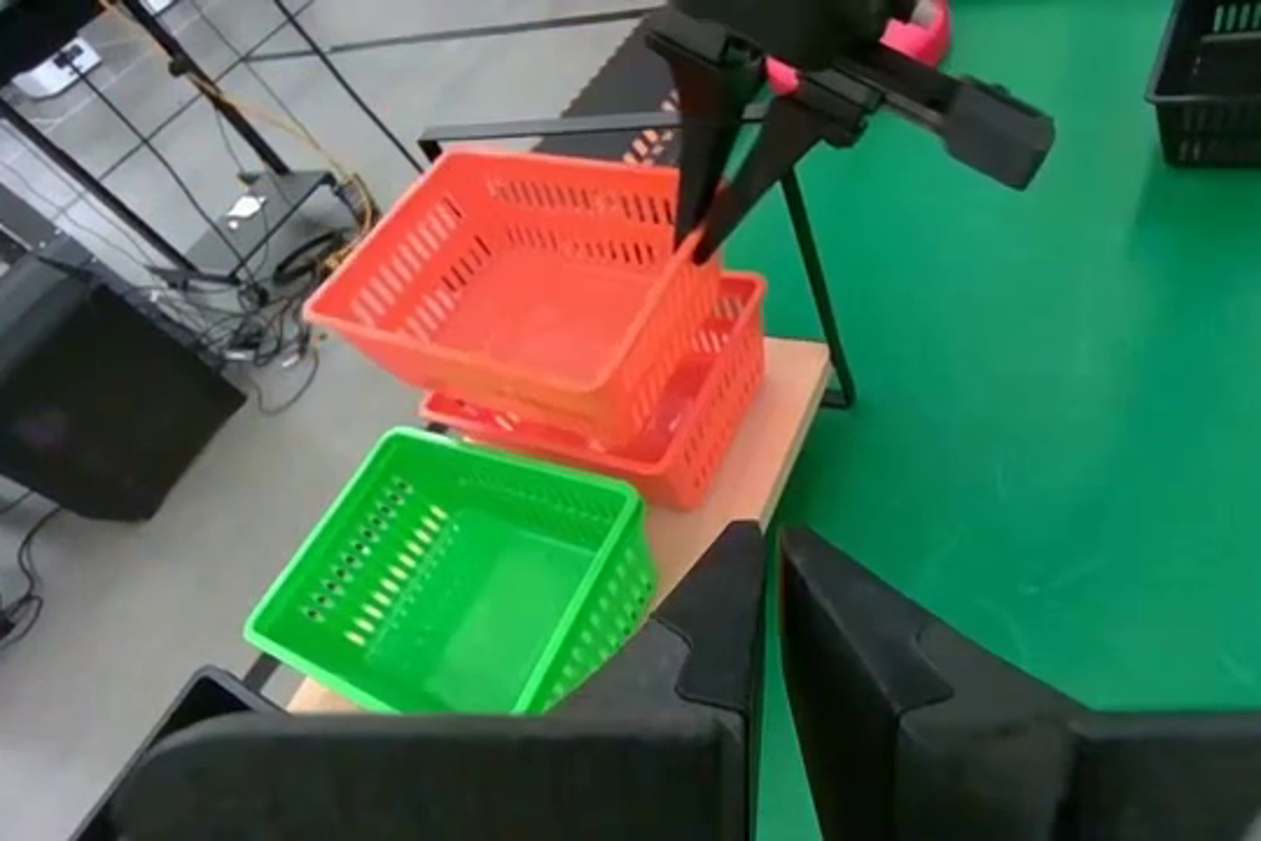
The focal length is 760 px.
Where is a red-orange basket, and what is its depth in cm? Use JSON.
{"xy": [519, 295], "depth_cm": 37.8}
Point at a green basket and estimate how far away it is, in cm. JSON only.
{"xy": [456, 596], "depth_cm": 36.9}
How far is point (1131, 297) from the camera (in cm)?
39.9
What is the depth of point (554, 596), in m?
0.35
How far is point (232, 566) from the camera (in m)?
1.81
